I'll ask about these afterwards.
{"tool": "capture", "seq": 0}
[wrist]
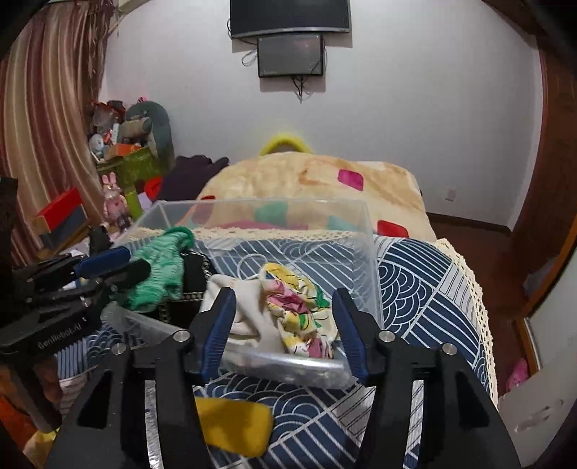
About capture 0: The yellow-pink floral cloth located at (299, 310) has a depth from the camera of 128mm.
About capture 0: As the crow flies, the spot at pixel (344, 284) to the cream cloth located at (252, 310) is 120mm.
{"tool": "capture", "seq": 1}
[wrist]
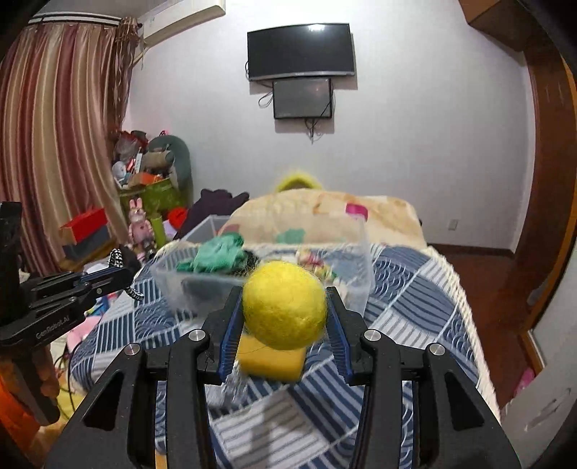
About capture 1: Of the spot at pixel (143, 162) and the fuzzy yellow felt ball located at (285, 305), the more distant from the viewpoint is the spot at pixel (143, 162).
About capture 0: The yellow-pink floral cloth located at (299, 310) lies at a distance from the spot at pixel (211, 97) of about 1611mm.
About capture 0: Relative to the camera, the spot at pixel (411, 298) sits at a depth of 176mm.
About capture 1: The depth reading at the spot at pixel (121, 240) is 1520mm.
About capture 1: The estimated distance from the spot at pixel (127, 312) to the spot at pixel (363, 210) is 768mm.
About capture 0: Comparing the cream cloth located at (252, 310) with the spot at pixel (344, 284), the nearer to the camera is the cream cloth located at (252, 310).
